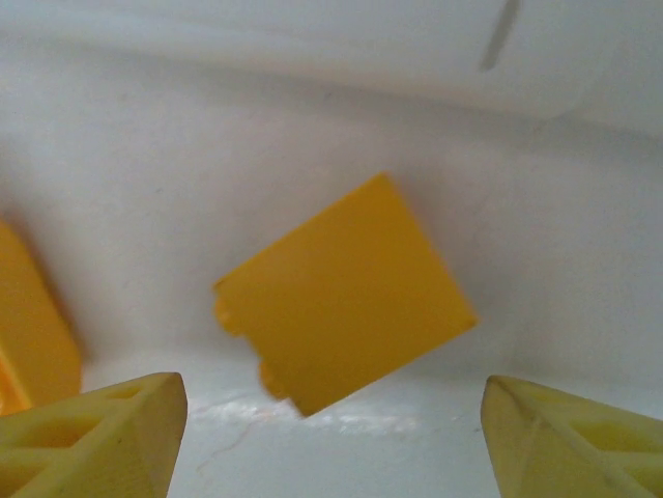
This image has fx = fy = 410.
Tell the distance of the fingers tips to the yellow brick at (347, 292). about 34 millimeters
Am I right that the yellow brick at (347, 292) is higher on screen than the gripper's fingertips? yes
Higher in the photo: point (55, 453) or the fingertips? the fingertips
